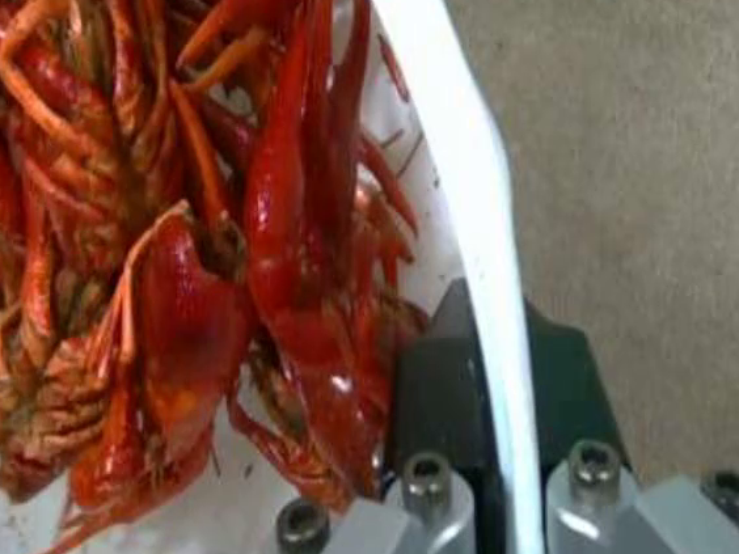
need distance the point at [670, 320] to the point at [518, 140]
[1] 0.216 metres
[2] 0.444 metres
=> [1] 0.216 metres
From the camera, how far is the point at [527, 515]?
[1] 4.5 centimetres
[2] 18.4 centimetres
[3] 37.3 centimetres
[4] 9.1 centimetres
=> [4] 9.1 centimetres
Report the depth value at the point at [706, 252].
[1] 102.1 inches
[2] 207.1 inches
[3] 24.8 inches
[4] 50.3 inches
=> [3] 24.8 inches
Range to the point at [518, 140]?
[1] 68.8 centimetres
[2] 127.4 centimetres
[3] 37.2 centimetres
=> [1] 68.8 centimetres
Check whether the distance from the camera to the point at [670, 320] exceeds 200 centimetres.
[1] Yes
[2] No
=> [2] No
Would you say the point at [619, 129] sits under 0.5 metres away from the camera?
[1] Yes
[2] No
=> [2] No
